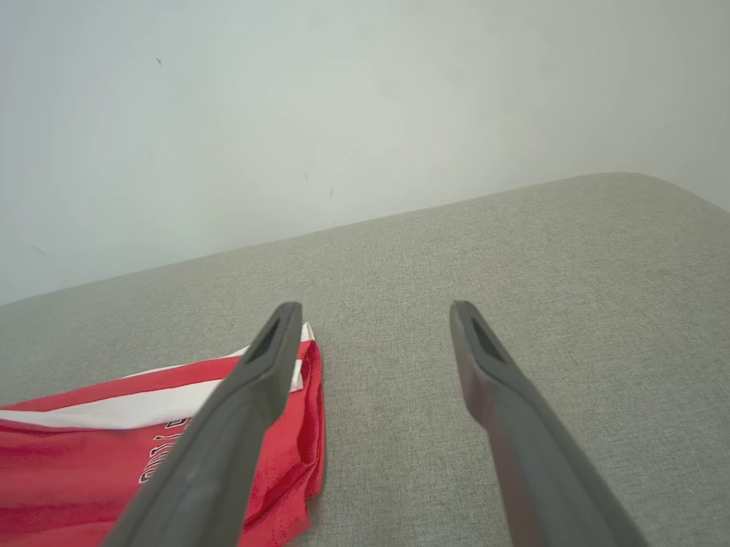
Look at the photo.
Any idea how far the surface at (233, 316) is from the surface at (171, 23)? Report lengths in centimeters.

About 43.1 centimeters

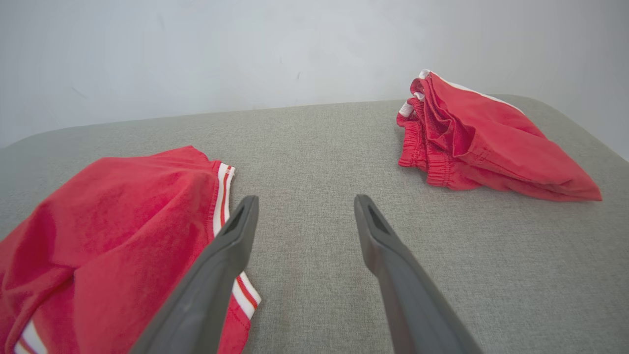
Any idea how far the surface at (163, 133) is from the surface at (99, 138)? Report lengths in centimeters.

About 12.0 centimeters

